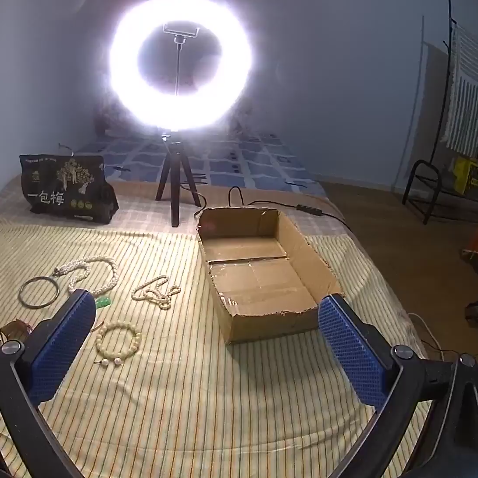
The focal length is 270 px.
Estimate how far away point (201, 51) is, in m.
0.456
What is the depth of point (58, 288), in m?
0.370
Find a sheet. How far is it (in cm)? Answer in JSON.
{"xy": [194, 405], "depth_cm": 23.8}
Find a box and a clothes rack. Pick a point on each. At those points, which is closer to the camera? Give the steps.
Box: pixel (269, 280), depth ≈ 42.5 cm
Clothes rack: pixel (415, 201), depth ≈ 168.7 cm
Compare the depths: 42.5 < 168.7
Closer to the camera: box
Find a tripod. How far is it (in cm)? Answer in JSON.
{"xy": [176, 158], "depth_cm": 56.5}
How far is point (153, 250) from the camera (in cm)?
48.1
